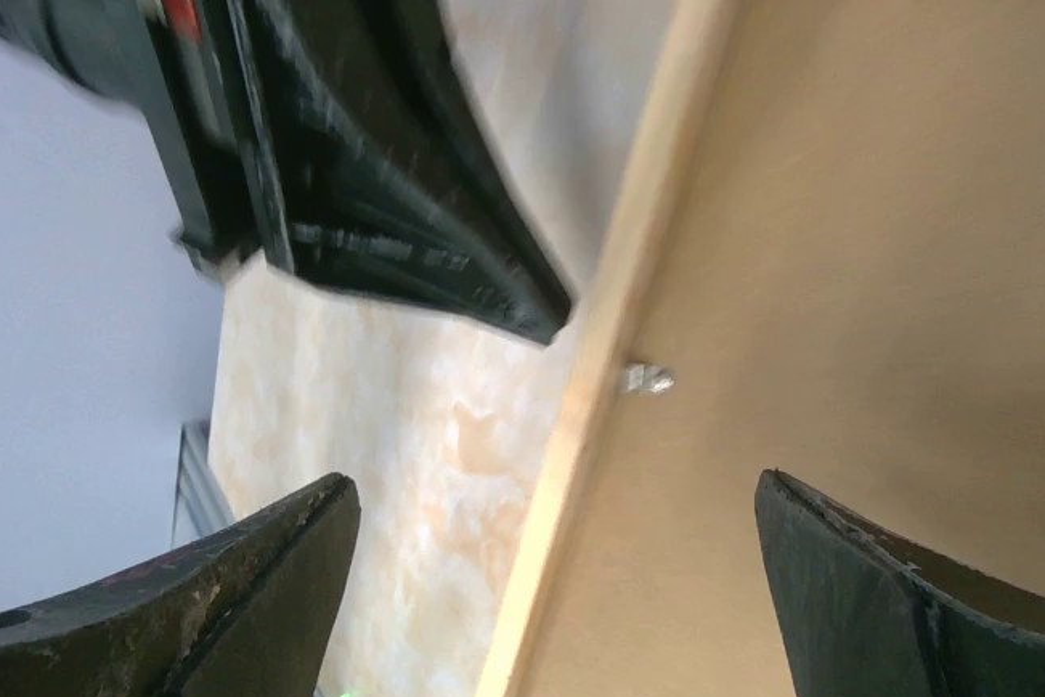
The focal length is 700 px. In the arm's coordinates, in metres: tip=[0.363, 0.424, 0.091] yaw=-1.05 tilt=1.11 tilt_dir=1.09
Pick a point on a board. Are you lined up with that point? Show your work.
Board: pixel (939, 289)
Spot straight below the gripper: (721, 464)
Gap right in the picture ≈ 0.057 m
Gap up in the picture ≈ 0.042 m
Picture right, in the arm's axes = (cos(yaw), sin(yaw)) = (cos(-1.05), sin(-1.05)) = (0.498, -0.867)
Picture up, in the arm's axes = (-sin(yaw), cos(yaw)) = (0.867, 0.498)
Move = gap right × picture right + gap up × picture up = 0.057 × (0.498, -0.867) + 0.042 × (0.867, 0.498) = (0.065, -0.029) m
Target = tip + move = (0.363, 0.424) + (0.065, -0.029) = (0.428, 0.395) m
Distance to move = √(0.065² + (-0.029)²) = 0.071 m
Lined up (within 0.02 m)? 0.071 ≥ 0.02, so no
